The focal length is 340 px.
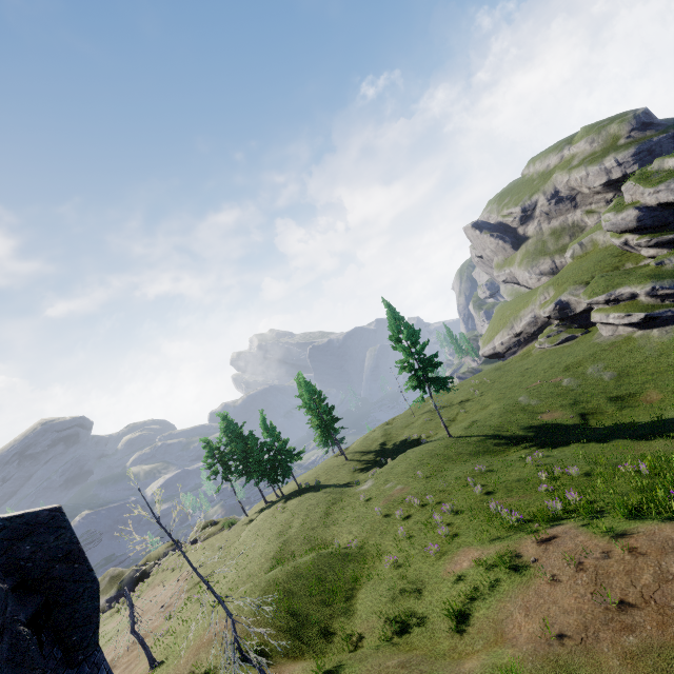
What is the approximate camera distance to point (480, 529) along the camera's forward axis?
1695cm

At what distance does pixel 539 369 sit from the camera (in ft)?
135

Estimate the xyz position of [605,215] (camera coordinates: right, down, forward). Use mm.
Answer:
(32757, -14866, 41188)

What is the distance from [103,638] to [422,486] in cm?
3673

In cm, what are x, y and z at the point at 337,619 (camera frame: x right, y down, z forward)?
(2, 1324, 1578)

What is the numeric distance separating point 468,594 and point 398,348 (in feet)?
71.7

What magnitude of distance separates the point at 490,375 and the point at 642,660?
4307 centimetres

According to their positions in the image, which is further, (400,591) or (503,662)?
(400,591)

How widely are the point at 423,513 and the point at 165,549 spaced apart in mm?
43900

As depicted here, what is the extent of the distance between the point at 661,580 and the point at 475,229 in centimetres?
7911

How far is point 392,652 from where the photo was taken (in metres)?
12.2

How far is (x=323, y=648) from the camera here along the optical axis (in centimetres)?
1450

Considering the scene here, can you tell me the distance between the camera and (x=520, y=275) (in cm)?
6900

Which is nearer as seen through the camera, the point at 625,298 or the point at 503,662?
the point at 503,662

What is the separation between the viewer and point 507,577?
12688mm

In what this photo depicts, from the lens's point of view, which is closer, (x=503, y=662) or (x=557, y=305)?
(x=503, y=662)

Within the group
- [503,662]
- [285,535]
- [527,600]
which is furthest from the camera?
[285,535]

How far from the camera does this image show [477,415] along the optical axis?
3803 cm

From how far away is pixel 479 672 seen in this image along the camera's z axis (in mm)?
9719

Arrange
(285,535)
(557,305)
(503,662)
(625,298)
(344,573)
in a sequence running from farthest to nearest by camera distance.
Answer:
(557,305) > (625,298) > (285,535) > (344,573) > (503,662)

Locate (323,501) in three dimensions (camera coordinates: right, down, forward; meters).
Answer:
(-1.21, 15.12, 30.92)

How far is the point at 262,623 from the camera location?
16.1m

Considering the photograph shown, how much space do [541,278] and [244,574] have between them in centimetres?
6589
